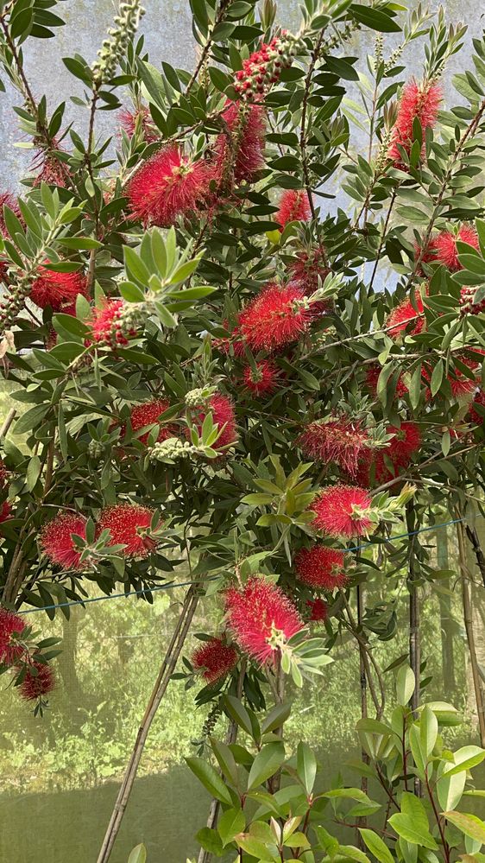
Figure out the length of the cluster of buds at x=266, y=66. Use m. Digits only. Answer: 0.08
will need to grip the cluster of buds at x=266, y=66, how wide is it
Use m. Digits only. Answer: 0.03
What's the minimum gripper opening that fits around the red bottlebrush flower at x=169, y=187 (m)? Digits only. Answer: 0.07
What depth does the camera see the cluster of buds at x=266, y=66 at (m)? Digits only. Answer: 1.10
